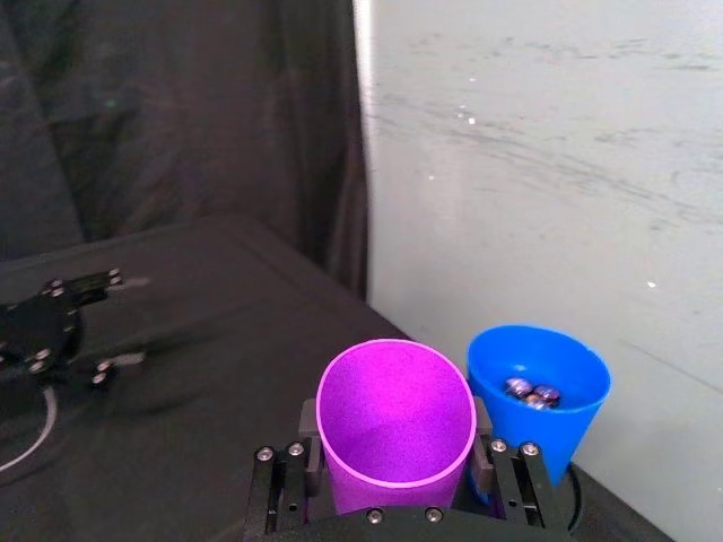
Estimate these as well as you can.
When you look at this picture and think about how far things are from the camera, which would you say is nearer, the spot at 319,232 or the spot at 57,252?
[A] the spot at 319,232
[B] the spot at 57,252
[B] the spot at 57,252

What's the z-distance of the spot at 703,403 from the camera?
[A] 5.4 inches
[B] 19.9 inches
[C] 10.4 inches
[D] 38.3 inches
[B] 19.9 inches

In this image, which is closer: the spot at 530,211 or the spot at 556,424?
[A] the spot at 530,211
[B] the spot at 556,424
[B] the spot at 556,424

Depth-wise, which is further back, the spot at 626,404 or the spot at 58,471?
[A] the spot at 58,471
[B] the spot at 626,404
[B] the spot at 626,404

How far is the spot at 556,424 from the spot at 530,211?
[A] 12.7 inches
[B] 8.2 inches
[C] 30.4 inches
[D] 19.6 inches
[D] 19.6 inches

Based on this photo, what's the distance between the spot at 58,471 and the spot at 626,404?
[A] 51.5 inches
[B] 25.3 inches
[B] 25.3 inches

